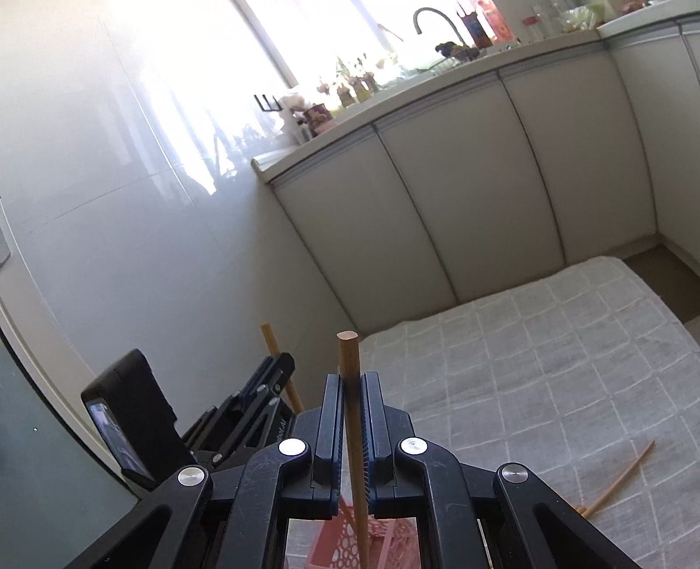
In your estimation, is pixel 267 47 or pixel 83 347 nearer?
pixel 83 347

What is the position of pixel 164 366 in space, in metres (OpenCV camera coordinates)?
(-0.348, 0.131, 0.527)

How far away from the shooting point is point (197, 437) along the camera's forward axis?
0.643 feet

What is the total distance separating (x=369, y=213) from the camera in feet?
3.17

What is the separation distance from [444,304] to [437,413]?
0.67 metres

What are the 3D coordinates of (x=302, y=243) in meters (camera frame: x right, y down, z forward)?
(-0.162, -0.174, 1.058)

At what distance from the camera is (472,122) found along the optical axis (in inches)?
29.66

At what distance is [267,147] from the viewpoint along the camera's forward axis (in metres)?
1.04

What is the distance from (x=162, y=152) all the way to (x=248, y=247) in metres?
0.34

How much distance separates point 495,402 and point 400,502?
0.39 meters

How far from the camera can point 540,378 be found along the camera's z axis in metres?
0.38

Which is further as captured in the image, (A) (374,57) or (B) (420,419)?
(A) (374,57)

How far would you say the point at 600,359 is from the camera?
33.3 centimetres

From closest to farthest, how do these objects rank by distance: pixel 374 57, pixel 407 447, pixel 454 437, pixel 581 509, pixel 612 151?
pixel 407 447 < pixel 581 509 < pixel 454 437 < pixel 612 151 < pixel 374 57

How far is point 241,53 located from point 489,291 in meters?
1.38

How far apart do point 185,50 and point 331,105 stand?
0.72m

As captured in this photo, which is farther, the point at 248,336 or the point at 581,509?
the point at 248,336

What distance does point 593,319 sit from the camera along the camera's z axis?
15.38 inches

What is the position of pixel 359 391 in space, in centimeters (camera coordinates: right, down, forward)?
(0.2, 3.0, 9.9)

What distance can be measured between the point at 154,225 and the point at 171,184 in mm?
129

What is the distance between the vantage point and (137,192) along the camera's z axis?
56.2 cm

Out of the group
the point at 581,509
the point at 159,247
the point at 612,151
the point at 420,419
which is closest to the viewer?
the point at 581,509

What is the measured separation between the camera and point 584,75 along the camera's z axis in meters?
0.57
